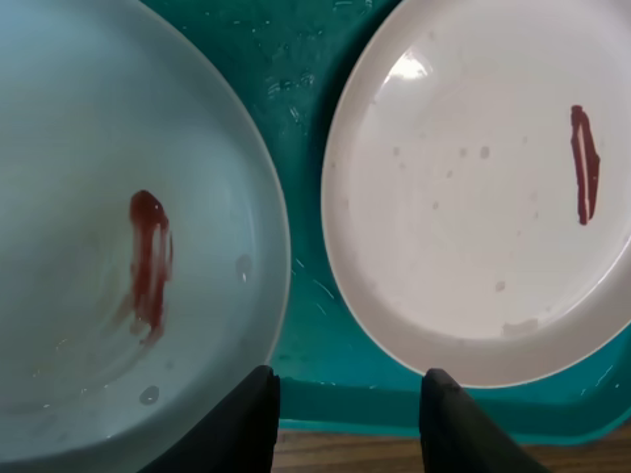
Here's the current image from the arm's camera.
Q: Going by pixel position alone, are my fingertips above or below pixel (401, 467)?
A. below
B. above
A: B. above
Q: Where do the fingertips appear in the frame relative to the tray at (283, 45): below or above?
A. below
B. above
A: A. below
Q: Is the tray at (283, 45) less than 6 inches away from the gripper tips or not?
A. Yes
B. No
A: A. Yes
